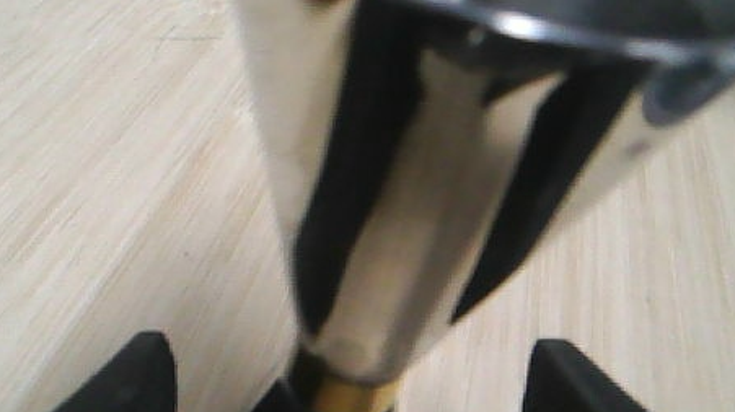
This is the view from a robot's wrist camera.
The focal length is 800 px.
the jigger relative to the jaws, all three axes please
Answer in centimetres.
Right by 0.3 cm, up by 6.3 cm, back by 4.9 cm.
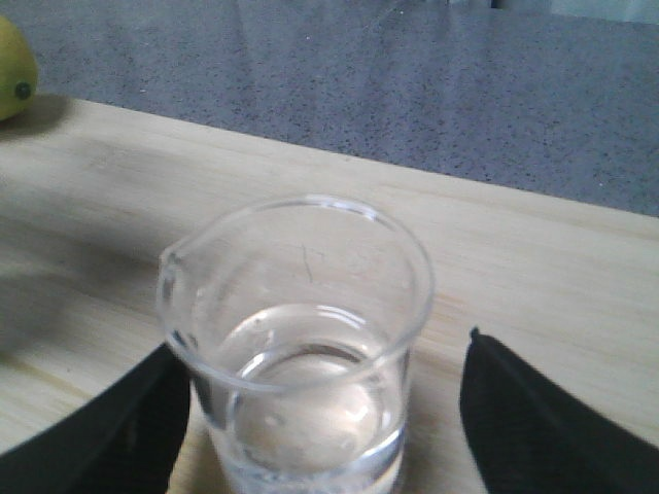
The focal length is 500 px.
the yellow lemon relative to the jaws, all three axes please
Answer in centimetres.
Left by 15.1 cm, up by 5.9 cm, forward by 16.4 cm.
